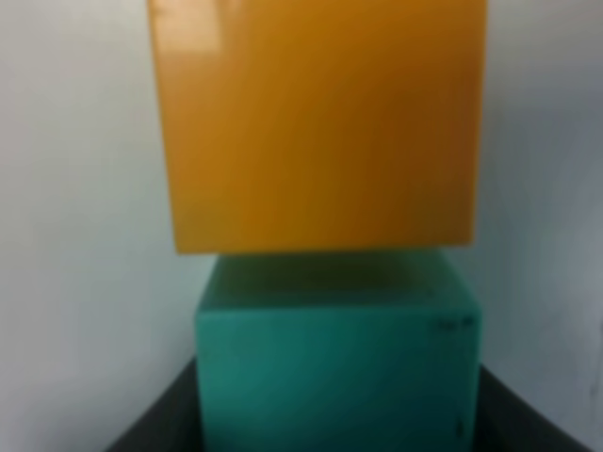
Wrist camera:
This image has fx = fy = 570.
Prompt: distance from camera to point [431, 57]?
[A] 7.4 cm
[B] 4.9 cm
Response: A

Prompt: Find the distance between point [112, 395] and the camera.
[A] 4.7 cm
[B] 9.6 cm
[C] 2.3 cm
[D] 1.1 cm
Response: B

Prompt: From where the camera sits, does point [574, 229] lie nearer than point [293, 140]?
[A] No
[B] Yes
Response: A

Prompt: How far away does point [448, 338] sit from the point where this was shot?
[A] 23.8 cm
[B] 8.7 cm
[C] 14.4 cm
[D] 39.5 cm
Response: B

